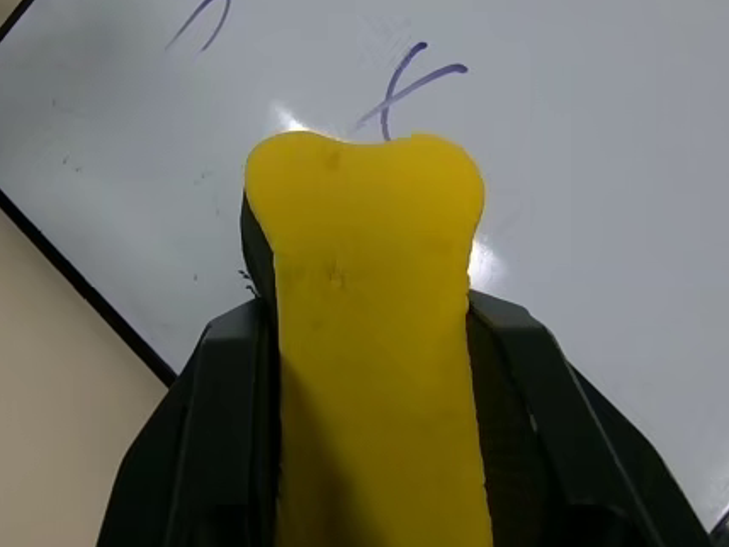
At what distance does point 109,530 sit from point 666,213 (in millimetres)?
160

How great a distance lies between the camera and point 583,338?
0.176m

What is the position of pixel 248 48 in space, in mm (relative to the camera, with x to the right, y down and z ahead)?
(-37, -73, 213)

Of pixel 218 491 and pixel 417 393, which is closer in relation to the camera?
pixel 218 491

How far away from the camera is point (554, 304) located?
0.587 feet

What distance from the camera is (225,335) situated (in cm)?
8.3

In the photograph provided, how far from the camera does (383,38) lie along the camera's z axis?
0.668 feet

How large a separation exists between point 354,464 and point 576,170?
0.127m

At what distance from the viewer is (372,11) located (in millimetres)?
206

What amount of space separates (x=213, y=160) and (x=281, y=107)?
2.7 cm

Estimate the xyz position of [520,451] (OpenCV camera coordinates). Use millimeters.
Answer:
(17, 19, 75)

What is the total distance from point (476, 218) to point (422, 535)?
0.043 meters

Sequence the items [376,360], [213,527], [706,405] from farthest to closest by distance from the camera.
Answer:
[706,405] > [376,360] > [213,527]

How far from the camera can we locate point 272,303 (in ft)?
0.295

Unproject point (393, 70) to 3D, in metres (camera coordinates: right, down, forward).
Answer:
(0.008, -0.061, 0.201)

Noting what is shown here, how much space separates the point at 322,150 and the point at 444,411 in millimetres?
39

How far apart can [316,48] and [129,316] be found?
10.2 centimetres

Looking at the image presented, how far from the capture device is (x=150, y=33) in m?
0.223

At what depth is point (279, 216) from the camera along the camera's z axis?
0.090 meters

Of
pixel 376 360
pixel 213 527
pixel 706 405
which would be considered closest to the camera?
pixel 213 527

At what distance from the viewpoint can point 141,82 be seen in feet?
0.719

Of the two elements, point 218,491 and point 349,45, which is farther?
point 349,45

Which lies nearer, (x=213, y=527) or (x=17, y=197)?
(x=213, y=527)
